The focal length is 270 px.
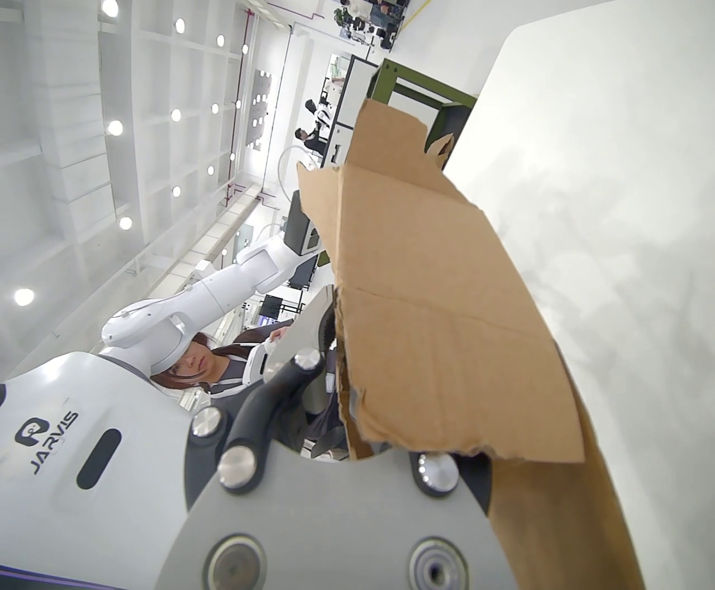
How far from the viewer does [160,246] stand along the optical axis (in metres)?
5.486

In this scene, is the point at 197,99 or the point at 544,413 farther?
the point at 197,99

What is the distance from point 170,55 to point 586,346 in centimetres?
660.1

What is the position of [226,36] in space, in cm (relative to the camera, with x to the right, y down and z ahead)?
(-259.0, -511.2, 533.4)

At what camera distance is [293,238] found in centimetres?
27.7

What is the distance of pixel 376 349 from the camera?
72mm

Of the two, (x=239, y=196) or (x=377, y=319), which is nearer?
(x=377, y=319)

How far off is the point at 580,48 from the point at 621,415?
0.407 m

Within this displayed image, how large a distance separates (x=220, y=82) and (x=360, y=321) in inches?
305.06

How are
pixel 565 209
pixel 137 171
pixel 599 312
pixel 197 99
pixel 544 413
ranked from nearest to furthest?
pixel 544 413 → pixel 599 312 → pixel 565 209 → pixel 137 171 → pixel 197 99

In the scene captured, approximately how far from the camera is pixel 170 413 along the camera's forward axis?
38.1 cm

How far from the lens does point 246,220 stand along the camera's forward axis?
256.69 inches

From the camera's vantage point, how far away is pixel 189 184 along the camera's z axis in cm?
594.4

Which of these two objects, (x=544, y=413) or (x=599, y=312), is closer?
(x=544, y=413)

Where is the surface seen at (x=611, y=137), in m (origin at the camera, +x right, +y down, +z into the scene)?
(0.261, -0.138, 0.238)

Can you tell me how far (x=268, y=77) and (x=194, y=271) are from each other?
190.21 inches

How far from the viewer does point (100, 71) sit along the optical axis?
12.103ft

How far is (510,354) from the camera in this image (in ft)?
0.260

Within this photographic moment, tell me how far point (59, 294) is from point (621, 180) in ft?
19.223

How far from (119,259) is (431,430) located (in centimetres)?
624.7

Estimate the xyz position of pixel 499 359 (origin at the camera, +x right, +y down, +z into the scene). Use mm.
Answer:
(45, 25, 77)

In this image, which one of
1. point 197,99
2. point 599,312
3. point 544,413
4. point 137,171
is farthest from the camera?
point 197,99

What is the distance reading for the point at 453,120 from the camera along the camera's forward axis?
88.7cm
